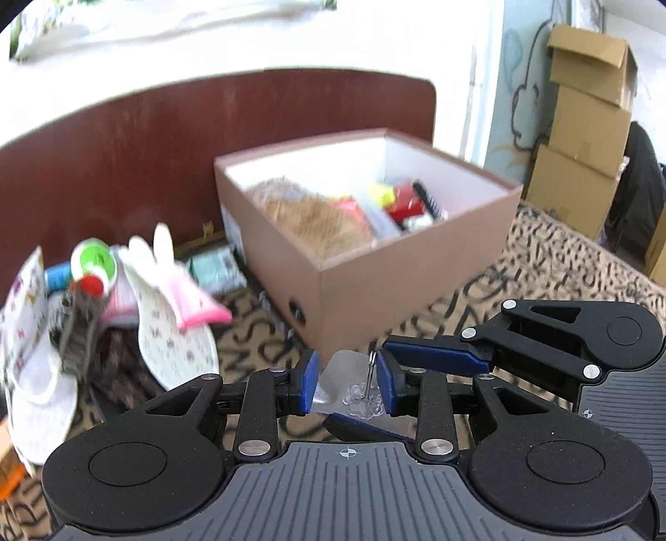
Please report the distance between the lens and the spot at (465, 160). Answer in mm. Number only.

387

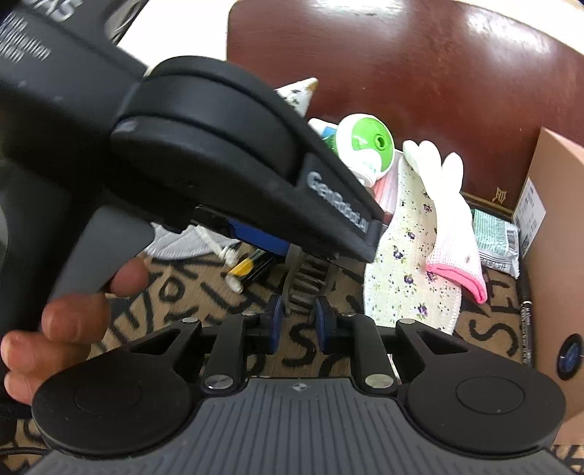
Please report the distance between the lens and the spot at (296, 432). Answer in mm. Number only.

42

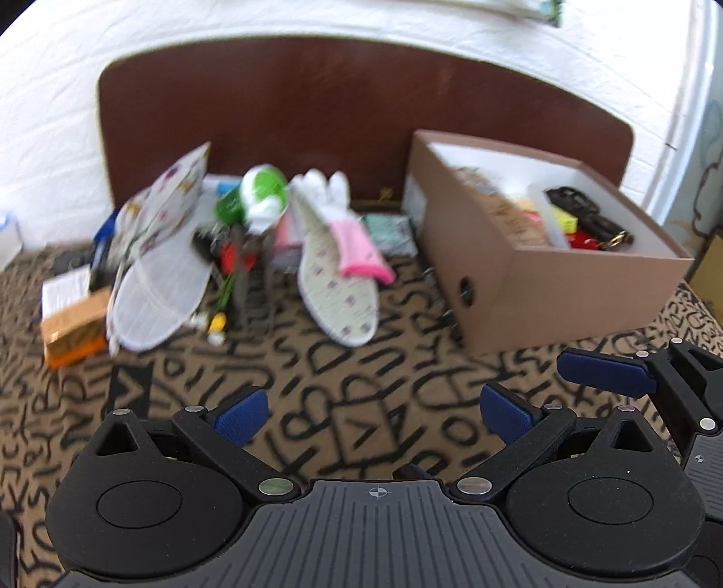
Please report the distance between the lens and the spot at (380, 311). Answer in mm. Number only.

314

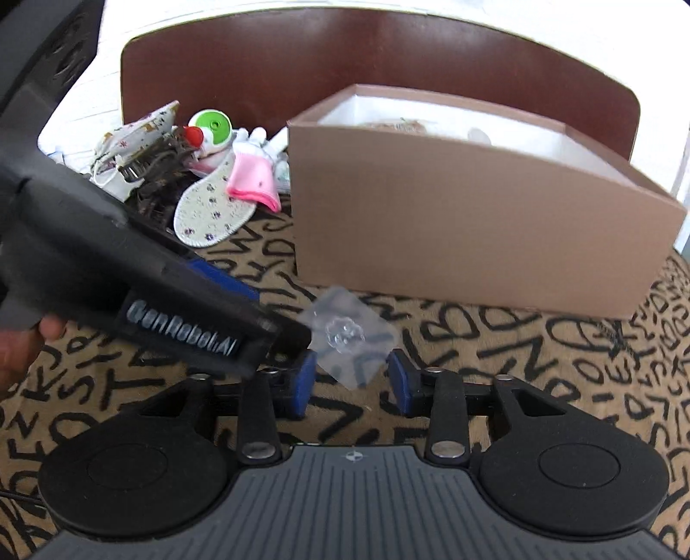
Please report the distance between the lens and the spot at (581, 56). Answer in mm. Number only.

307

